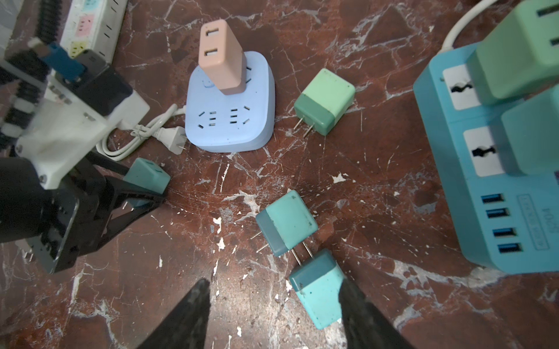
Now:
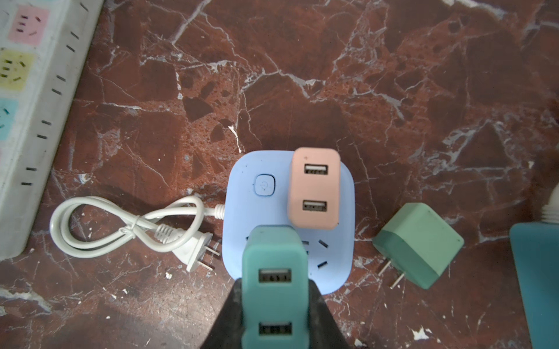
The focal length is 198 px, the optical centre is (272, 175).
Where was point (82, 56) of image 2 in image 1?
[114, 41]
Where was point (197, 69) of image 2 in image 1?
[179, 30]
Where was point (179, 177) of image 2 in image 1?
[168, 101]
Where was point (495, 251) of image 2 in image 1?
[401, 104]
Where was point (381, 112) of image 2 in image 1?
[303, 22]
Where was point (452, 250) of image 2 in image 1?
[343, 93]
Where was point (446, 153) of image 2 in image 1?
[355, 38]
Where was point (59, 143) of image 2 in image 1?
hidden
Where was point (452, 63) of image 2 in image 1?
out of view
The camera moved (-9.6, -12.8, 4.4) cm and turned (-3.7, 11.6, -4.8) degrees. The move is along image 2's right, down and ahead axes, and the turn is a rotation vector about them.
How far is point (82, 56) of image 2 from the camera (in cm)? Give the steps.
In image 1: (114, 41)
Lens distortion: small, but non-square pixels can throw off triangulation
Estimated depth ≈ 20.2 cm
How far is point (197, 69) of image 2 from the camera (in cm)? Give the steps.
In image 1: (179, 30)
Lens distortion: small, but non-square pixels can throw off triangulation
Estimated depth ≈ 19.9 cm
